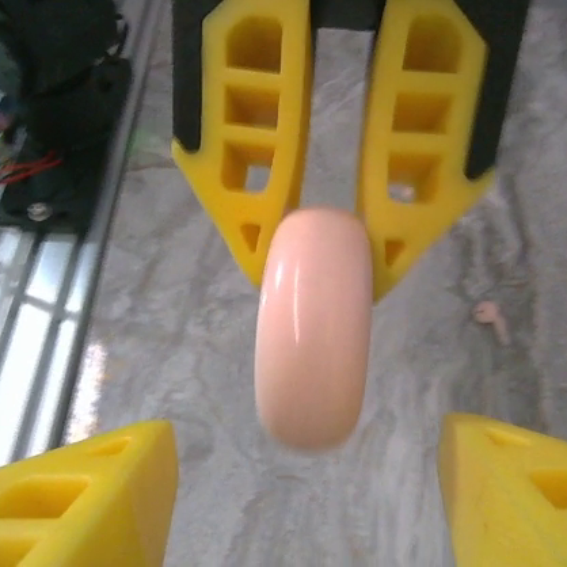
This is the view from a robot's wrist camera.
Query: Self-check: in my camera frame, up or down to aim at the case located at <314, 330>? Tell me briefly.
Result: Up.
